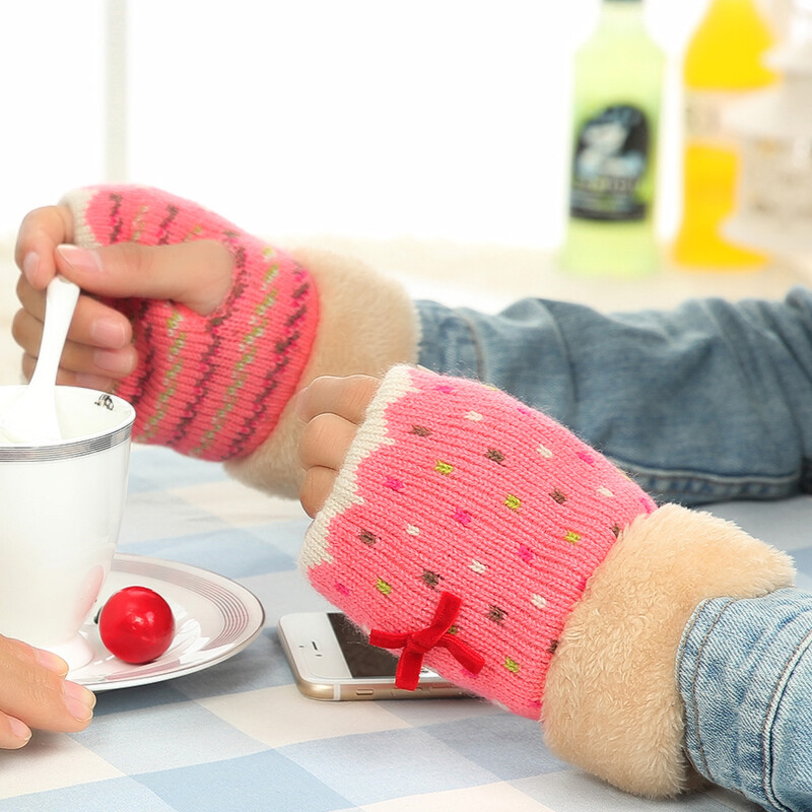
1. how far the white smartphone at (347, 661) from the white saucer at (196, 622)
Round it.
6 centimetres.
2. Please give distance of the red ribbon bow at (428, 643) from the pink knit fingerless glove at (466, 534). Round it.
4 centimetres.
3. How far apart, point to point, are the red cherry at (136, 624) and the cream fur trim cuff at (644, 645)? Round it.
17 centimetres.
